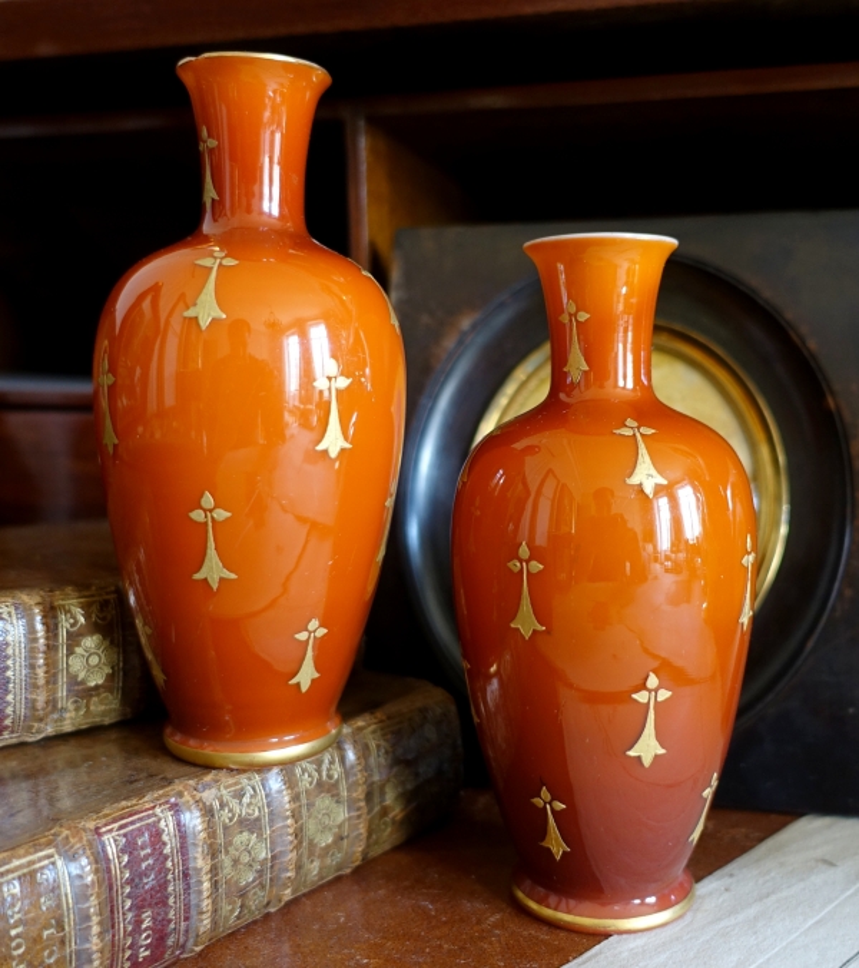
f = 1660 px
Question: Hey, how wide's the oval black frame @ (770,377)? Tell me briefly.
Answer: 155 millimeters

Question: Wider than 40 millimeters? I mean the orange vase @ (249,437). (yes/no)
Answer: Yes.

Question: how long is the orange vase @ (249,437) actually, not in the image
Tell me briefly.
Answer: About 210 millimeters, I think.

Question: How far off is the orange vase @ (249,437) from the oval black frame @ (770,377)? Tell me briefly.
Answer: Somewhere around 199 millimeters.

